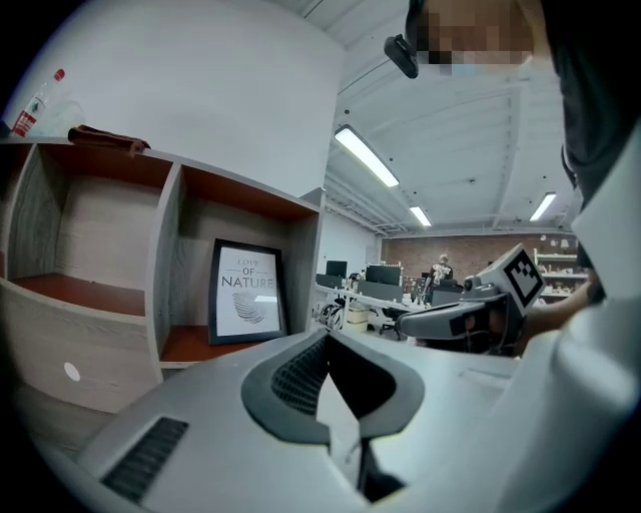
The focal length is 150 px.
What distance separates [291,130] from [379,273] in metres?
2.357

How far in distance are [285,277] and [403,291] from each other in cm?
216.5

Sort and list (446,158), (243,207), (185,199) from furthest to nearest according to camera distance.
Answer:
(446,158)
(243,207)
(185,199)

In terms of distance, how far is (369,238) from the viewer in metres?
4.912

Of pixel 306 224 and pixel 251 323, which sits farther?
pixel 306 224

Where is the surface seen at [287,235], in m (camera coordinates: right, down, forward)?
(-0.090, -0.054, 0.388)

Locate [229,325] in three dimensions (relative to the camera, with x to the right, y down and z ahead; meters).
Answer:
(-0.169, 0.126, 0.237)

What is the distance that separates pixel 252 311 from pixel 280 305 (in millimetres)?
63

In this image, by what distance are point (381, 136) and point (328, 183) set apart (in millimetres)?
1457

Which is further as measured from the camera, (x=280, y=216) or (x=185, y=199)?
(x=280, y=216)

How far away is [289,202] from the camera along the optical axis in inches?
10.28

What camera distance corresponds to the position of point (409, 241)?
15.012 ft

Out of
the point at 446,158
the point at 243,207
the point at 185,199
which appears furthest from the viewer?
the point at 446,158

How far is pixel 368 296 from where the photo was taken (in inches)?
95.78

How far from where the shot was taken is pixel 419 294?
206.3cm

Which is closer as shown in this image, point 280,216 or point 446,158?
point 280,216

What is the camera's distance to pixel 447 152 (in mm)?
1426

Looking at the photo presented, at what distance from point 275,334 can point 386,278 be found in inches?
90.81

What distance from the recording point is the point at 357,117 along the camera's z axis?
132.3 cm

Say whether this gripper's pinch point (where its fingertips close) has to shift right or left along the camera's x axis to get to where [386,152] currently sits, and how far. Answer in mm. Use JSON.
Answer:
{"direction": "right", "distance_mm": 893}

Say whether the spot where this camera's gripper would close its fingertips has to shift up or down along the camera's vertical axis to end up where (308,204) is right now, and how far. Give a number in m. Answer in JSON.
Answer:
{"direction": "up", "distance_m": 0.152}

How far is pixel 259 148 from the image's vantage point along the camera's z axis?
1.090 feet

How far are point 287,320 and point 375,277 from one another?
2.339 metres

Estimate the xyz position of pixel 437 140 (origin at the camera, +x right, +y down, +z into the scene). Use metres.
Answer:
(1.405, -1.421, 1.311)

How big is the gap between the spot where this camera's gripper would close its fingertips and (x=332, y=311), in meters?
2.963

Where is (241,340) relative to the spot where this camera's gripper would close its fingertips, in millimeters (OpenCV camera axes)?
(-157, 102, 130)

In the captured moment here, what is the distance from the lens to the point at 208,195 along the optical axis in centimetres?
24.6
